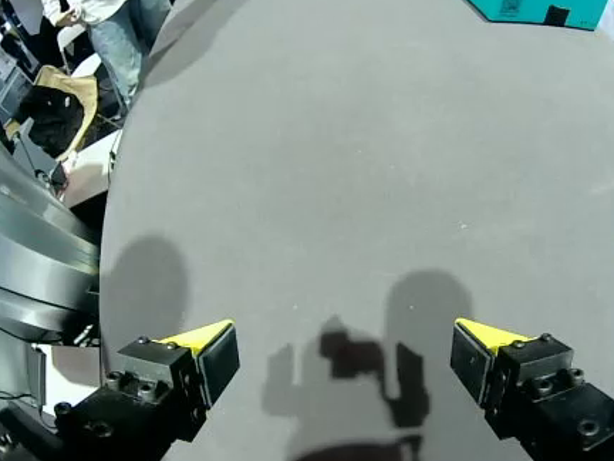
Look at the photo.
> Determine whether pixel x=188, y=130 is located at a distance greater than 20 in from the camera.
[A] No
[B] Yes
[A]
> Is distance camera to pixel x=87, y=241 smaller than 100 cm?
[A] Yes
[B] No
[A]
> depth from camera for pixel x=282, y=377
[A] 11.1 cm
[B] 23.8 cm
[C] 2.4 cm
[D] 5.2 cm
[B]
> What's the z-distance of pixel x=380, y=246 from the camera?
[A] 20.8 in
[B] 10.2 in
[B]
